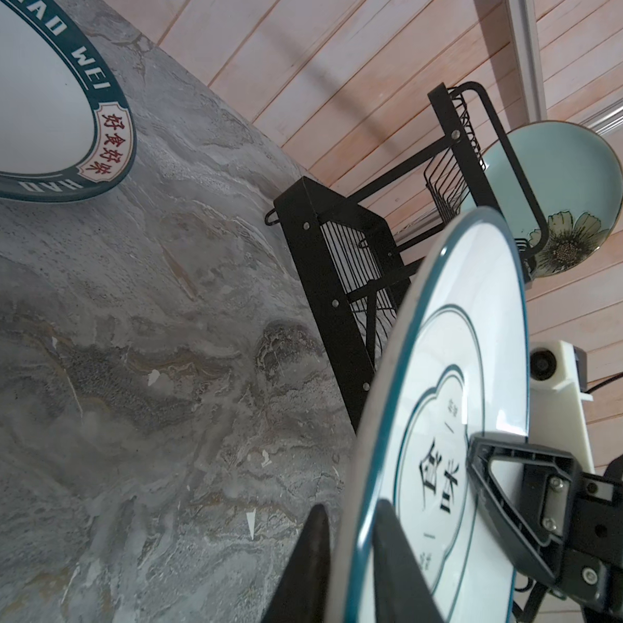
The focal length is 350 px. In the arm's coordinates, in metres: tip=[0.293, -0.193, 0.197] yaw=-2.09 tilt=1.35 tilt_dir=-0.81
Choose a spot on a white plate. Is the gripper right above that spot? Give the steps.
White plate: pixel (450, 383)
Spot straight below the gripper: (57, 593)
Offset right in the image ≈ 0.047 m
Offset up in the image ≈ 0.058 m
Image right, in the arm's axes = (cos(yaw), sin(yaw)) = (cos(-2.09), sin(-2.09)) = (-0.496, -0.868)
Image up, in the arm's axes = (-sin(yaw), cos(yaw)) = (0.868, -0.496)
Move = offset right * image right + offset up * image up = 0.047 * (-0.496, -0.868) + 0.058 * (0.868, -0.496) = (0.027, -0.070) m
Goal = tip + move = (0.293, -0.193) + (0.027, -0.070) = (0.320, -0.263) m
Length of the move = sqrt(0.027^2 + (-0.070)^2) = 0.075 m
Lined up (within 0.02 m)? 0.075 >= 0.02, so no
